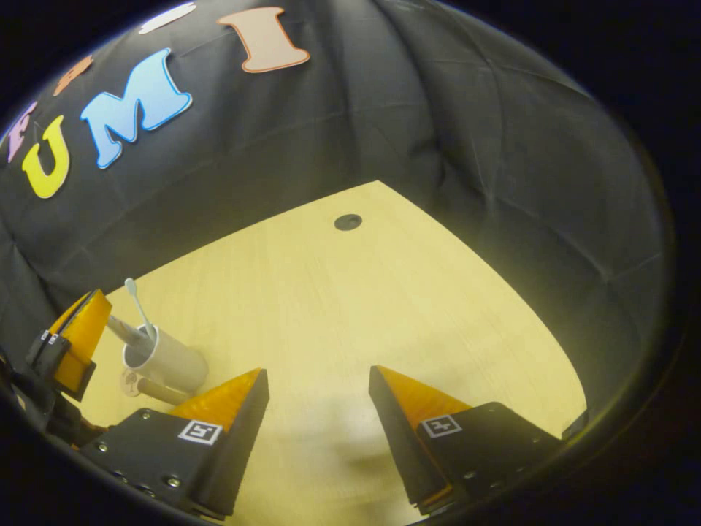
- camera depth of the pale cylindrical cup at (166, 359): 18.0 cm
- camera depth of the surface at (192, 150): 38.0 cm
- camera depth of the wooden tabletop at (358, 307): 29.1 cm
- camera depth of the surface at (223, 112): 35.3 cm
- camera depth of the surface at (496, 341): 21.3 cm
